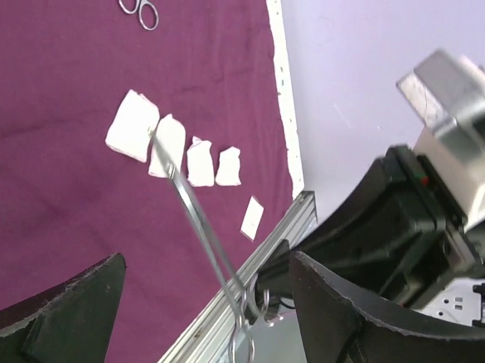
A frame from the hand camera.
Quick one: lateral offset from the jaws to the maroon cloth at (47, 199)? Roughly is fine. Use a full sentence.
The left/right gap between the gripper fingers and the maroon cloth measures 15 centimetres left.
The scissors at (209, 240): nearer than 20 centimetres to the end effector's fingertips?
no
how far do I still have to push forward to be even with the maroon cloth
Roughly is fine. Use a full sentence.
Only counting the approach direction, the maroon cloth is forward of the fingertip plane by 11 centimetres.
